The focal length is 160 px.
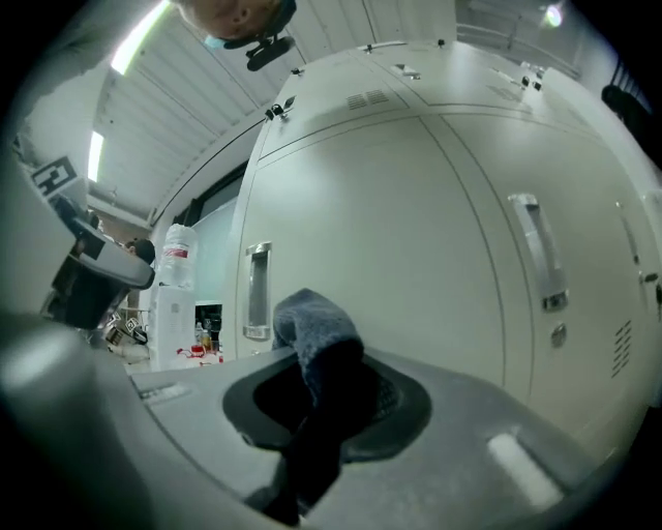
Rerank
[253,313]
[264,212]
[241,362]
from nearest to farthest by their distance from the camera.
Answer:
[241,362] → [253,313] → [264,212]

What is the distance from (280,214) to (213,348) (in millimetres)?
1375

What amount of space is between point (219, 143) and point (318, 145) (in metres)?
2.517

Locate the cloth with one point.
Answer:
(314, 331)

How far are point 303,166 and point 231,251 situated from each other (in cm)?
15.4

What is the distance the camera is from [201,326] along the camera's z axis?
1.045 metres

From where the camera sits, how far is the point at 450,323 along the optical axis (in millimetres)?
94

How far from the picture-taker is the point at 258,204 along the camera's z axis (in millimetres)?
200

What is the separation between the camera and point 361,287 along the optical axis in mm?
125

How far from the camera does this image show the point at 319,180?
16.9cm

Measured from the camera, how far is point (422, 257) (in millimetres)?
113

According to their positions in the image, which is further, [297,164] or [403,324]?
[297,164]

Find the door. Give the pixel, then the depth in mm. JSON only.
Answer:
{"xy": [413, 229], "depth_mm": 120}

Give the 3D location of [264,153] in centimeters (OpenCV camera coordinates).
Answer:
(-12.4, -20.6, 23.8)

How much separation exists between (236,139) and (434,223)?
2402mm

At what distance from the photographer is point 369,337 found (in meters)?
0.113

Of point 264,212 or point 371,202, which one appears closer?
point 371,202

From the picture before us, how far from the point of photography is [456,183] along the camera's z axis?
0.370 ft

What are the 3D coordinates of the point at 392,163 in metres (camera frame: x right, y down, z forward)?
(0.064, -0.108, 0.141)
